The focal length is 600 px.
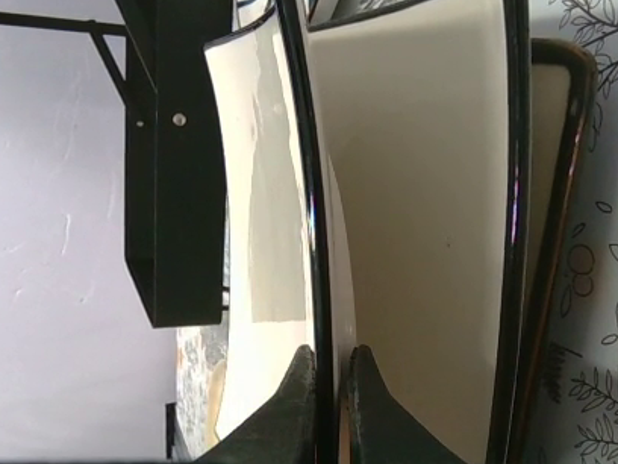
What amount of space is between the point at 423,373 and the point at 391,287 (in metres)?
0.029

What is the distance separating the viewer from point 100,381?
0.876 metres

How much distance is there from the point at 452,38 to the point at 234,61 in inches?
4.53

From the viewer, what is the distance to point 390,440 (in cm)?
8.4

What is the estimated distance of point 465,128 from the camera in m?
0.142

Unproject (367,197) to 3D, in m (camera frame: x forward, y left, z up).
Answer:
(0.187, -0.018, 0.010)

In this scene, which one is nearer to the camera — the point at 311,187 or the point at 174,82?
the point at 311,187

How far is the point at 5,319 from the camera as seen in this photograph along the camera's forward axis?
82.1cm

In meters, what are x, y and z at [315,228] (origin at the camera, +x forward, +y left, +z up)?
(0.116, -0.001, 0.001)

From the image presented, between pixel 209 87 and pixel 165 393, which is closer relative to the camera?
pixel 209 87

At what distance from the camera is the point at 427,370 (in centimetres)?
16.2

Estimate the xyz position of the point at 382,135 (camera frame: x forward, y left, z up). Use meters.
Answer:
(0.177, -0.022, 0.028)

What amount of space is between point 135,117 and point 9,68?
236mm

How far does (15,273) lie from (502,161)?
2.691ft

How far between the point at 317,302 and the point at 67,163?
0.784 m

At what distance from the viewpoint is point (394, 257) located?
17.8cm

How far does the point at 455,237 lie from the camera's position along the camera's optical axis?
0.151m

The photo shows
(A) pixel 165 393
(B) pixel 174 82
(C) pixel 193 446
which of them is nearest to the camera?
(B) pixel 174 82

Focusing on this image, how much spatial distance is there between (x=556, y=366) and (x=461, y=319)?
0.031 metres

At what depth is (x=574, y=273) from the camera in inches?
5.86

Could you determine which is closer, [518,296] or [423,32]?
[518,296]

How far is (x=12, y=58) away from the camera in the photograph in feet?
2.574

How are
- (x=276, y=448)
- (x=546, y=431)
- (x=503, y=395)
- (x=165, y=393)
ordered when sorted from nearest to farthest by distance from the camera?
1. (x=276, y=448)
2. (x=503, y=395)
3. (x=546, y=431)
4. (x=165, y=393)
